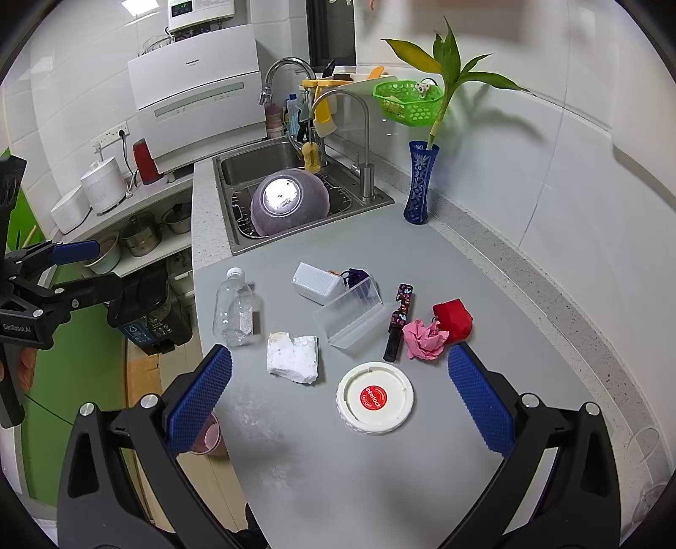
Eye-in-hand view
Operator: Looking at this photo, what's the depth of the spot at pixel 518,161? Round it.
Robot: 0.32 meters
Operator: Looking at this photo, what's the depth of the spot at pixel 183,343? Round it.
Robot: 1.27 meters
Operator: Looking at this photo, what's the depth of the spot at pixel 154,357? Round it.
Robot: 1.19 meters
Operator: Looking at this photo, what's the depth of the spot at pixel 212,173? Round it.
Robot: 0.85 meters
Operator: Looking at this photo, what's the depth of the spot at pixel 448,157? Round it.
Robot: 0.46 meters
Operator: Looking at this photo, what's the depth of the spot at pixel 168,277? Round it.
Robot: 1.23 meters
